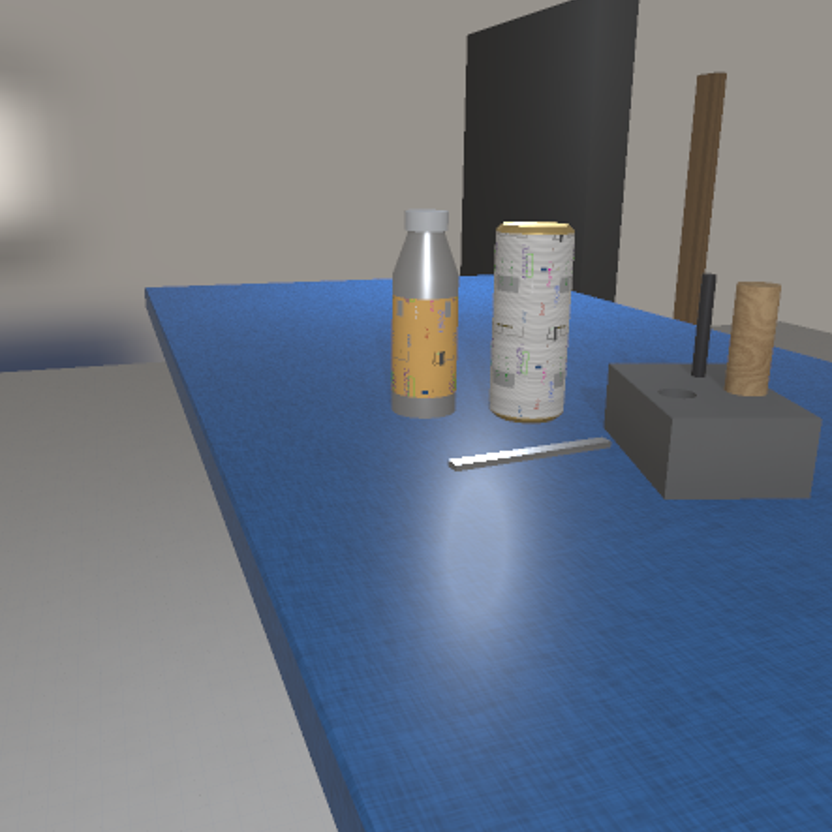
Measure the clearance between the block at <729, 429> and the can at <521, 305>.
0.032 m.
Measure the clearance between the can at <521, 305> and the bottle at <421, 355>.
0.024 m.
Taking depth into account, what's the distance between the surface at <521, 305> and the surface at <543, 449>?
0.103 m.
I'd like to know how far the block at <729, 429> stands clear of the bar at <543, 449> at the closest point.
0.006 m.
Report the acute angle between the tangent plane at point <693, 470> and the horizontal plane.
90°.
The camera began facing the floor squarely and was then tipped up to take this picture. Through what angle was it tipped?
73°.
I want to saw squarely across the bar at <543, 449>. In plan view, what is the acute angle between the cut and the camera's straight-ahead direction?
25°.
